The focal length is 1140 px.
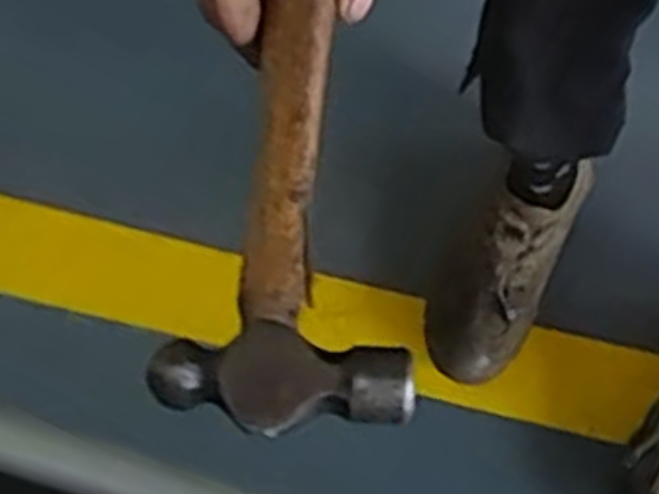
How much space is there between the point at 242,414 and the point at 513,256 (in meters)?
0.762

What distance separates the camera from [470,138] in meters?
1.187

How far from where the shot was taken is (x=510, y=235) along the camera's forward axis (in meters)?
1.127

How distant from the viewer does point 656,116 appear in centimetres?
112.6

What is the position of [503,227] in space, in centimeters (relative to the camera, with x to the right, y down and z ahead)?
(17.4, -2.0, 113.4)

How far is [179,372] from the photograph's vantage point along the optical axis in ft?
1.321

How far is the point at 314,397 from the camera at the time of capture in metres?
0.401

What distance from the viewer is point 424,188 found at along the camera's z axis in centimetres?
118.1

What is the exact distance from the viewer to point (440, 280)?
115.8cm

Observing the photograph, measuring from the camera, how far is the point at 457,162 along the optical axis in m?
1.184

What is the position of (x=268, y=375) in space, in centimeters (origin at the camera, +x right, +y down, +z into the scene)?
(-2.1, 4.5, 40.2)

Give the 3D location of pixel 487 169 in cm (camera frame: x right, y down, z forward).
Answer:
(16.3, -7.9, 116.9)

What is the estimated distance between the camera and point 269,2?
43.6cm
